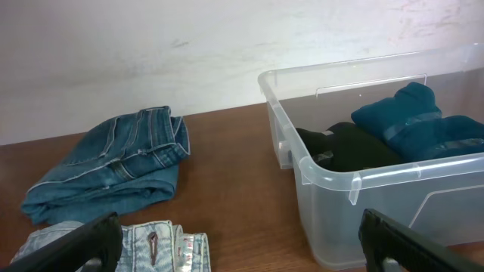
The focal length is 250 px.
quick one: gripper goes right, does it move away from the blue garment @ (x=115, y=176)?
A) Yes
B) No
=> A)
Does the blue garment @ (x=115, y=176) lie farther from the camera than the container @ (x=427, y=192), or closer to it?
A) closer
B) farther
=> B)
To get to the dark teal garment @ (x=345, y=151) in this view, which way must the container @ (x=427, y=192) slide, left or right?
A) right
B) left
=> B)
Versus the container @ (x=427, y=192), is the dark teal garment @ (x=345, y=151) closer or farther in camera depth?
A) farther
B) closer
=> A)
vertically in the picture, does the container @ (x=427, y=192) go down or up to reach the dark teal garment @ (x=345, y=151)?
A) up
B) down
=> A)
